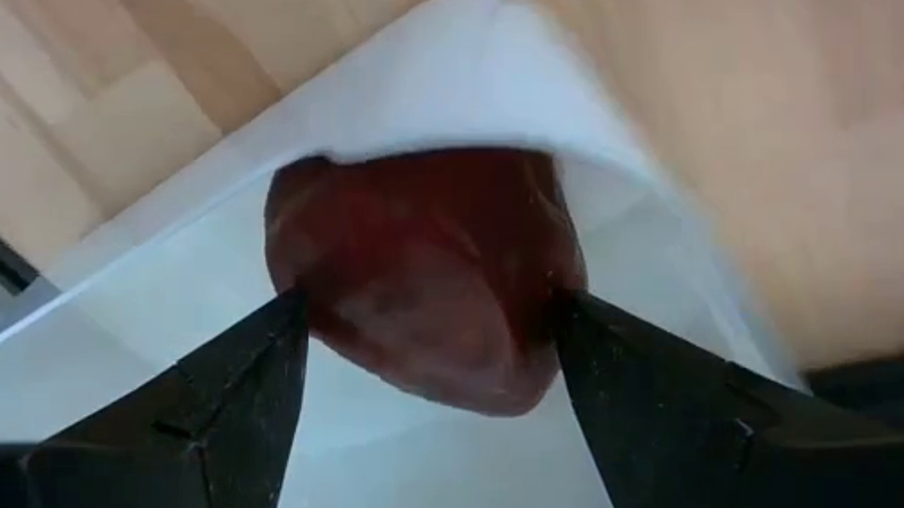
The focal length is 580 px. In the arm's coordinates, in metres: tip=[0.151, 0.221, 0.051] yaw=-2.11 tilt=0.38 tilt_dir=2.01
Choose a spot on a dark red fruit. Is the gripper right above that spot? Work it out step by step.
Dark red fruit: pixel (431, 268)
Going straight down, the gripper lands at: (449, 323)
Gap right in the picture: about -0.003 m
Gap up in the picture: about 0.015 m
Picture right, in the arm's axes = (cos(yaw), sin(yaw)) = (cos(-2.11), sin(-2.11)) = (-0.513, -0.858)
Picture up, in the arm's axes = (-sin(yaw), cos(yaw)) = (0.858, -0.513)
Move = gap right * picture right + gap up * picture up = -0.003 * (-0.513, -0.858) + 0.015 * (0.858, -0.513) = (0.014, -0.005) m
Target = tip + move = (0.151, 0.221) + (0.014, -0.005) = (0.165, 0.216) m
Distance to move = sqrt(0.014^2 + (-0.005)^2) = 0.015 m
Lined up (within 0.02 m)? 0.015 < 0.02, so yes
